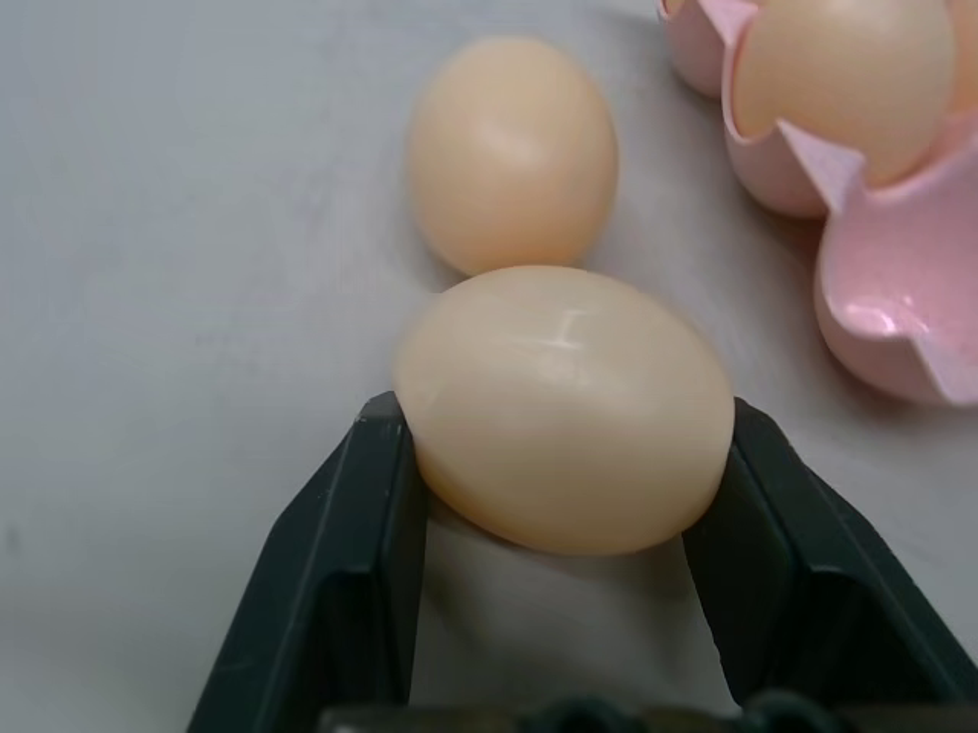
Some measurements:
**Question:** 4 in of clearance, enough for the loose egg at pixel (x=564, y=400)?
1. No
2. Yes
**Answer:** 2

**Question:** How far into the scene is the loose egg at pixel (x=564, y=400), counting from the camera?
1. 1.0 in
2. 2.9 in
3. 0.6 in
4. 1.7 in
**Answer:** 2

